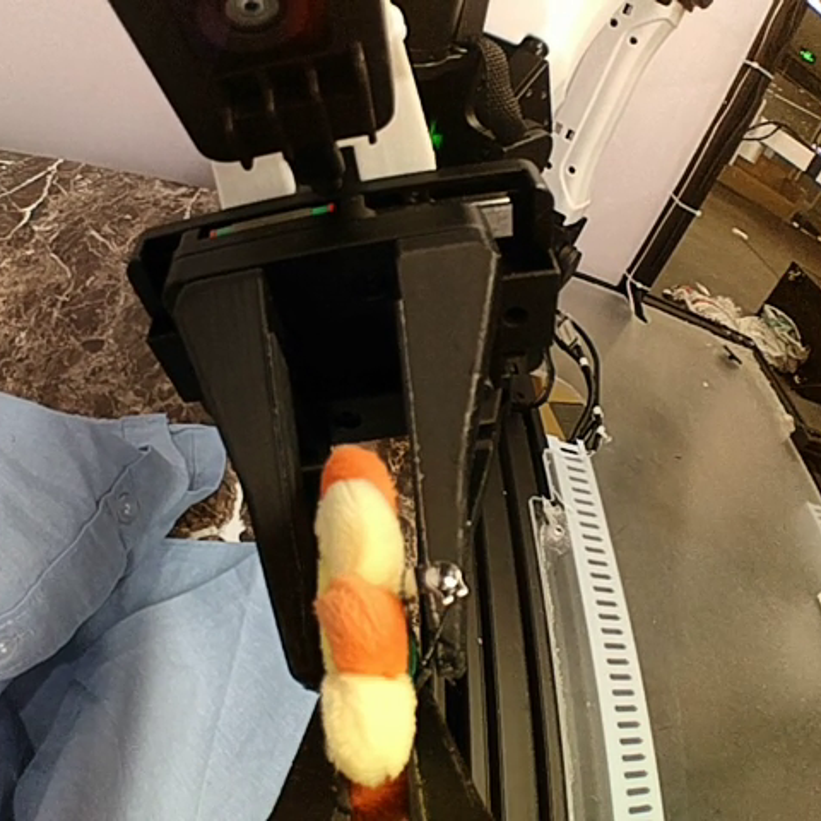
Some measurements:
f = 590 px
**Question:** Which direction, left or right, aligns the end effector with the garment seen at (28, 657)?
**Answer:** My answer: left.

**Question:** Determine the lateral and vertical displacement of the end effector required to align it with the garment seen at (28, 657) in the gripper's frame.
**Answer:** You'd move 0.112 m to the left and 0.059 m down.

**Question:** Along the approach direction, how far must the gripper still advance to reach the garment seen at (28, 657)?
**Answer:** Roughly 0.056 m ahead of the tips.

